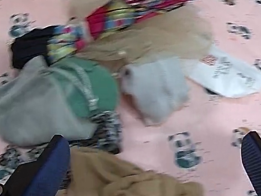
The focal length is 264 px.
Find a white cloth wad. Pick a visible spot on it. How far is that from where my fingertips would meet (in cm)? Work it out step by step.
Where the fingertips would meet: pixel (153, 132), depth ≈ 13.1 cm
White cloth wad: pixel (159, 92), depth ≈ 22.7 cm
Forward = object depth − fingertip depth = 22.7 − 13.1 = 9.6 cm
Right of the fingertips ≈ 0.5 cm
Down from the fingertips ≈ -1.0 cm
Distance = √(forward² + right² + down²) = √(9.6² + 0.5² + (-1.0)²) = 9.7 cm
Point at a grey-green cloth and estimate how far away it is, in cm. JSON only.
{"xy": [50, 105], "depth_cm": 19.2}
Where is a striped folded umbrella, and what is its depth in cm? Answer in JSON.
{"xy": [140, 8], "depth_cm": 22.7}
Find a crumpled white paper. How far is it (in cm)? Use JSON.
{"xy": [228, 74], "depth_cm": 28.8}
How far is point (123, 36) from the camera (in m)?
0.23
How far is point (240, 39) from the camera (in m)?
0.35
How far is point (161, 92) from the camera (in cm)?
22.7
